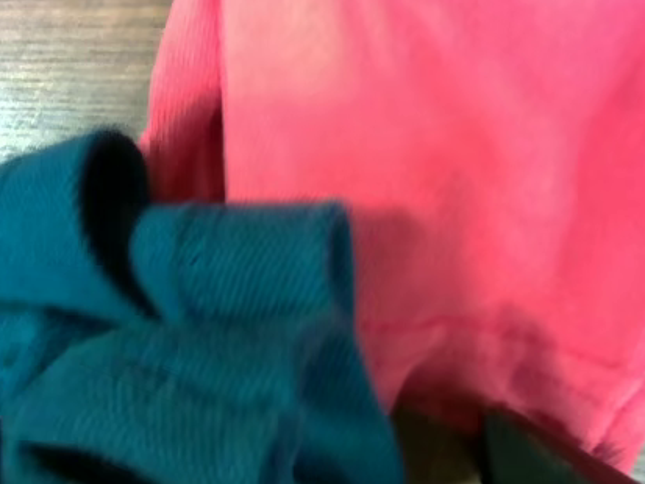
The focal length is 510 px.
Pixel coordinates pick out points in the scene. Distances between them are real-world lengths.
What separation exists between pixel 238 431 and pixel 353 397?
0.021 meters

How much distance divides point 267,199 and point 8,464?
57 mm

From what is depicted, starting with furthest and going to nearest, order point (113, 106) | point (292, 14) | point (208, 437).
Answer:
point (113, 106) → point (292, 14) → point (208, 437)

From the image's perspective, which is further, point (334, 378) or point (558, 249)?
point (558, 249)

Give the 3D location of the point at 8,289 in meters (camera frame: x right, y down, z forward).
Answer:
(-0.053, 0.008, 0.080)

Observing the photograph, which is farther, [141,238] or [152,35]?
[152,35]

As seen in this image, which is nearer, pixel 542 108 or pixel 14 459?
pixel 14 459

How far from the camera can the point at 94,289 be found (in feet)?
0.242

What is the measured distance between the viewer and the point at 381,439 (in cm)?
8.1

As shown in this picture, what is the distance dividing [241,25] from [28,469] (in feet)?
0.241

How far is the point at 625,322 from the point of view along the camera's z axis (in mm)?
91

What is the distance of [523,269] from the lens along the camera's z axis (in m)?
0.094

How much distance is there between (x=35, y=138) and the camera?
0.103 metres

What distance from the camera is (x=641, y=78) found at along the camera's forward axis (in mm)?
92

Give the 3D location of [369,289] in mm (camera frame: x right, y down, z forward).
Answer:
(8, 8, 90)

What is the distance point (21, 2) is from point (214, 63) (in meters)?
0.053

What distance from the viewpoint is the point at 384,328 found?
94 mm

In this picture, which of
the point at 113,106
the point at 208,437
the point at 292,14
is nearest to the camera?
the point at 208,437

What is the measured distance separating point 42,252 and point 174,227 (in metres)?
0.023

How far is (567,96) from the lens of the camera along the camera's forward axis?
0.093m

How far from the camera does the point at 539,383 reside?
0.307 feet

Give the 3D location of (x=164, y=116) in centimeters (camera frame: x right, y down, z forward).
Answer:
(-2.8, -2.2, 8.8)
